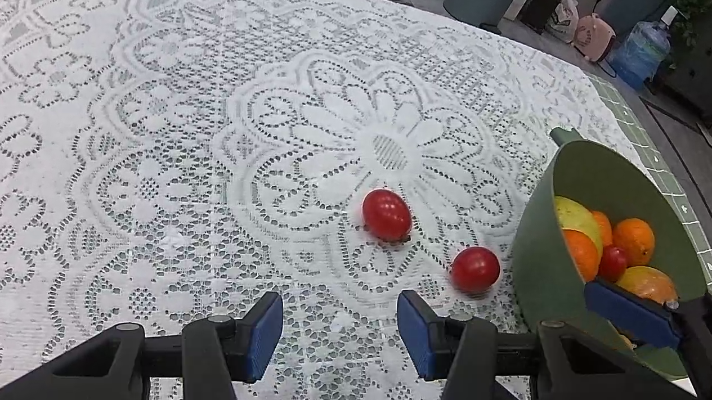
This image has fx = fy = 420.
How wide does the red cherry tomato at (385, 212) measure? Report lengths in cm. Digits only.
3

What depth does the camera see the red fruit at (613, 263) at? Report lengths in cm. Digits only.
27

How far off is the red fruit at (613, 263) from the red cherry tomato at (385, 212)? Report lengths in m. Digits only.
0.19

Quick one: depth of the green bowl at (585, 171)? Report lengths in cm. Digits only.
30

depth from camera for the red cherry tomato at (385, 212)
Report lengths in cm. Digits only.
26

